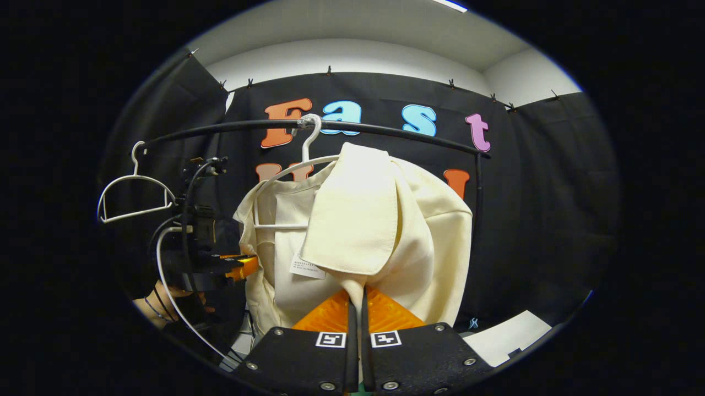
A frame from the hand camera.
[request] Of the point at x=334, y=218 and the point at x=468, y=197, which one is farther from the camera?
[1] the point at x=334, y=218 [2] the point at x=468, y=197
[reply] [2] the point at x=468, y=197
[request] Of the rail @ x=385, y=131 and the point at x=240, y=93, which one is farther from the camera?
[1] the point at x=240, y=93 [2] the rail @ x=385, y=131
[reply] [1] the point at x=240, y=93
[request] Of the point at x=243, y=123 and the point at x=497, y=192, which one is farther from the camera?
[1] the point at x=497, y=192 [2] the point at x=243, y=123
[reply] [1] the point at x=497, y=192
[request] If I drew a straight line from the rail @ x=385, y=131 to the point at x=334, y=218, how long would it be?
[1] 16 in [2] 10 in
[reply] [2] 10 in
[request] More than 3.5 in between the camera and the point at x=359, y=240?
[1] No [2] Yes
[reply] [2] Yes
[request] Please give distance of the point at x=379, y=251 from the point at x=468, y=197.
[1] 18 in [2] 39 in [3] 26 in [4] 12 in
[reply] [2] 39 in
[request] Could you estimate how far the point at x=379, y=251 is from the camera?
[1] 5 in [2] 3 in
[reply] [1] 5 in
